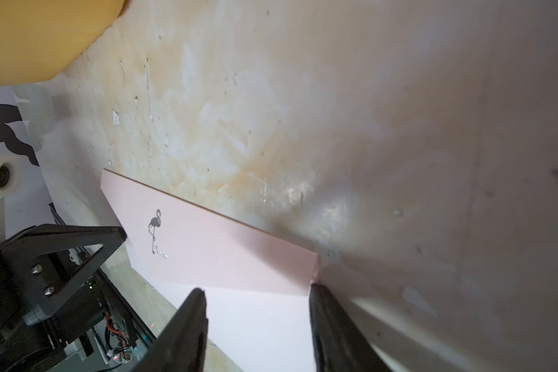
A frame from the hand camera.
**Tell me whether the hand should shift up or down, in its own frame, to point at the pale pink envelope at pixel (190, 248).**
Down.

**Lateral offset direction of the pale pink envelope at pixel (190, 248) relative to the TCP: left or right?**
Left.

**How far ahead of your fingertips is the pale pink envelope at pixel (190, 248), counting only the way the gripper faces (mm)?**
55 millimeters.

